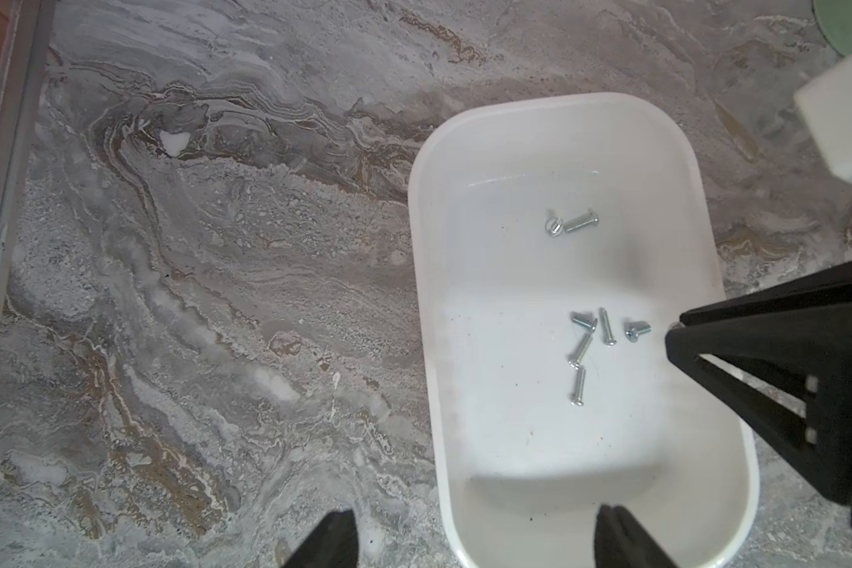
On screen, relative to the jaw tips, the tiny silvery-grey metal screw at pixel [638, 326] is higher.
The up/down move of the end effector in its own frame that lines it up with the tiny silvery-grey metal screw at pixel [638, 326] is 5.4 centimetres down.
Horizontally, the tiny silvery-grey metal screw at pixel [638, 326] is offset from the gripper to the right.
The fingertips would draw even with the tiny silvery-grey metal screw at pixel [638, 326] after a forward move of 16.9 centimetres.
